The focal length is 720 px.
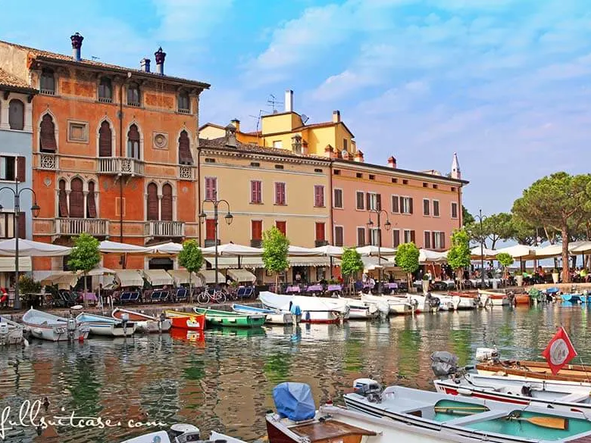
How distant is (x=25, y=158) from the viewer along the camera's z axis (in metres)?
38.5

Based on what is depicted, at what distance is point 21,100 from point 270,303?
1711 cm

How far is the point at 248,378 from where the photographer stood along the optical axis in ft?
62.2

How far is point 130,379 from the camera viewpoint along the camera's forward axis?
19.0m

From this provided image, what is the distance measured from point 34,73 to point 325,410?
33.3m

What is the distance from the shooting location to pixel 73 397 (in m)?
16.6

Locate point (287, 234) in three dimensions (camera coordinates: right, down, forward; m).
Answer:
(-0.54, 0.89, 49.55)

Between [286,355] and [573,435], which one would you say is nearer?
[573,435]

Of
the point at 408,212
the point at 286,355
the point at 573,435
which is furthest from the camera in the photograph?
the point at 408,212

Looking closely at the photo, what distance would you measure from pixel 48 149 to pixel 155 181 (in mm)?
6292

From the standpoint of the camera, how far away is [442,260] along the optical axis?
52274mm

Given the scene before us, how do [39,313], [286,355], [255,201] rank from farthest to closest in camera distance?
[255,201]
[39,313]
[286,355]

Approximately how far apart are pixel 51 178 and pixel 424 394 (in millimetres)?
31413

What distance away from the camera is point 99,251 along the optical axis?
35.1 metres

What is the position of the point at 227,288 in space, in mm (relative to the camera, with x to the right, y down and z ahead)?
(-3842, 3823, 40910)

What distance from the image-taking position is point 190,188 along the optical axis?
44138 mm

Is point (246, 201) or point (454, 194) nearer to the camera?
point (246, 201)

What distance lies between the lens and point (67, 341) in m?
27.6

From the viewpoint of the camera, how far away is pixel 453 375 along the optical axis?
50.4ft

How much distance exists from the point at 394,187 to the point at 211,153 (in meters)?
17.7

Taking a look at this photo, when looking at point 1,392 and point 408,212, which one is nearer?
point 1,392

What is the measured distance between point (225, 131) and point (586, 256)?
41784 millimetres

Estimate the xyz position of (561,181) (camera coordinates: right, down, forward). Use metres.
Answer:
(22.10, -3.33, 59.44)
